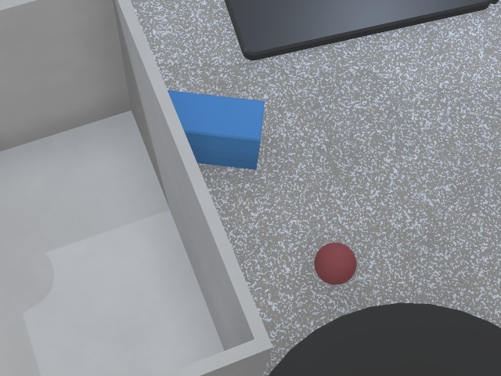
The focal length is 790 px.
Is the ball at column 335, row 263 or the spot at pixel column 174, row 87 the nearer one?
The ball at column 335, row 263

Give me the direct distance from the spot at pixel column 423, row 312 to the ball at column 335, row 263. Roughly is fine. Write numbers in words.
Eight centimetres

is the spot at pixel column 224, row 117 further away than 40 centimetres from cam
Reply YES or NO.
YES

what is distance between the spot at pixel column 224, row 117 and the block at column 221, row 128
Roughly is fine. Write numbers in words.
One centimetre

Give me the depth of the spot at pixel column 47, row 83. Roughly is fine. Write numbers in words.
Fifty-seven centimetres

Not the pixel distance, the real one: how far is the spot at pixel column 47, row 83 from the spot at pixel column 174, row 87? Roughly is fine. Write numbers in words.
Thirteen centimetres

